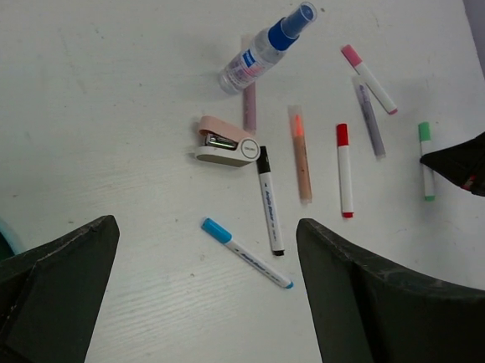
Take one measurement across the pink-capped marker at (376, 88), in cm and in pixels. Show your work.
Actual size ≈ 12.1 cm
Edges: (345, 47), (395, 113)
Apparent size = sqrt((395 - 345)^2 + (113 - 47)^2) = 83 px
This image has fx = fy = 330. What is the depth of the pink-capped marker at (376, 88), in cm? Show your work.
Distance = focal length * actual size / apparent size = 330 * 12.1 / 83 = 48.1 cm
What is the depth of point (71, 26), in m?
0.302
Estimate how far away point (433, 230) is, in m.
0.489
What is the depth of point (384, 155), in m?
0.465
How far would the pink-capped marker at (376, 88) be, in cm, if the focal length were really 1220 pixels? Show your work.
Distance = focal length * actual size / apparent size = 1220 * 12.1 / 83 = 177.9 cm
